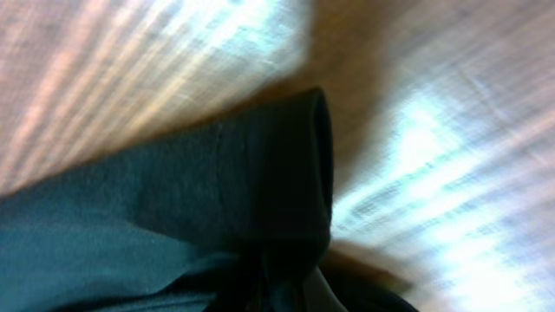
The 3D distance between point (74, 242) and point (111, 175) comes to 4.2 cm.
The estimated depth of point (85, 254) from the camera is 11.3 cm.
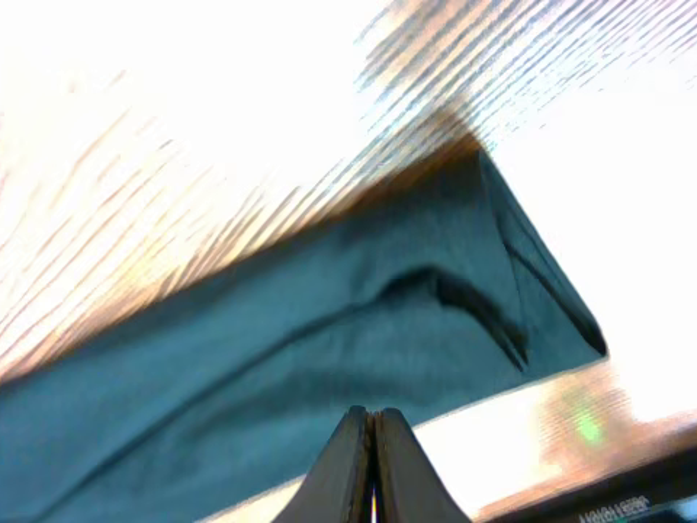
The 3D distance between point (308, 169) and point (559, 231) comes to 10.7 cm.
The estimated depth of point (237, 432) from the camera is 27.6 cm.
